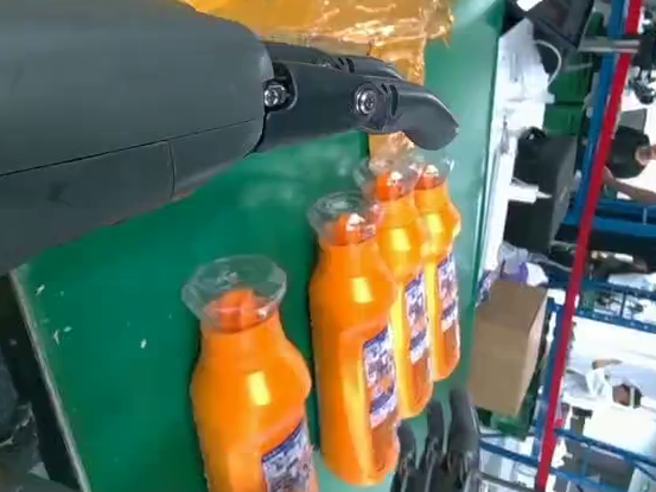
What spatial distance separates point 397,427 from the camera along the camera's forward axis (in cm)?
52.0

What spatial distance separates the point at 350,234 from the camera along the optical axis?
41.3 cm

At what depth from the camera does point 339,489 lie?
1.919 feet

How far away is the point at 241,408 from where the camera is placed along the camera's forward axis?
1.050 ft

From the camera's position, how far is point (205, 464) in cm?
35.1
